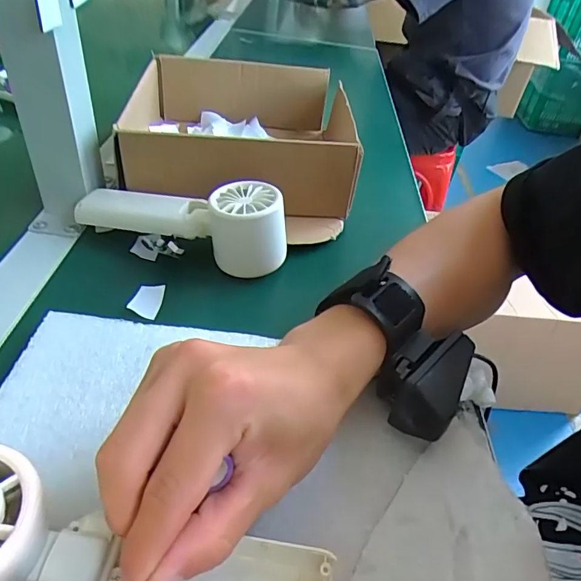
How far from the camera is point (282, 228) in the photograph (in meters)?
0.339

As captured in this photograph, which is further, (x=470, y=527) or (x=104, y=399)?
(x=104, y=399)

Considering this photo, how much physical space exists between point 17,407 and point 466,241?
0.286 meters

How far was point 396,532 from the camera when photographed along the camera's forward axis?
8.50 inches

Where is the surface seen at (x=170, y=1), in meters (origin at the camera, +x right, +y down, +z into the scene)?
(-0.285, -0.683, 1.100)

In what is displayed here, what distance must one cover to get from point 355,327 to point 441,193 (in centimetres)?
132.8

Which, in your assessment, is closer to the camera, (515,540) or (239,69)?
(515,540)

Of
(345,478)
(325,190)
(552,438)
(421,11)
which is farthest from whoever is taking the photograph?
(552,438)

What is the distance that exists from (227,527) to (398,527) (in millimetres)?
93

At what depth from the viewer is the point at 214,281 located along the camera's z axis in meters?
0.353

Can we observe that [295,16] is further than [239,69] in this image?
Yes

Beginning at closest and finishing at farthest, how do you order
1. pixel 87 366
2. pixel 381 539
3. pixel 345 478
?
pixel 381 539 < pixel 345 478 < pixel 87 366

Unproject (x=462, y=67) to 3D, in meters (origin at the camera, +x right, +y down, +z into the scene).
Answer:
(0.419, -0.545, 1.134)

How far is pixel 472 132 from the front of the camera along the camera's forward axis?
4.247ft

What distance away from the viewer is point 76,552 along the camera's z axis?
172 millimetres

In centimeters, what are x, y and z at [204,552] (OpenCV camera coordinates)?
(-3.0, 9.1, 16.1)

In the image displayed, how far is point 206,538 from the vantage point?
16.3cm

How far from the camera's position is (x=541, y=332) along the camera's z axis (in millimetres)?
1129

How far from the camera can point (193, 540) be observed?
0.528ft

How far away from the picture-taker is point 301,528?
0.712 ft

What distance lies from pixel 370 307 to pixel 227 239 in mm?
133

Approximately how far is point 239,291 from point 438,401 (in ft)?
0.554

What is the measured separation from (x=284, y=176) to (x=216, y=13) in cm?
93.6
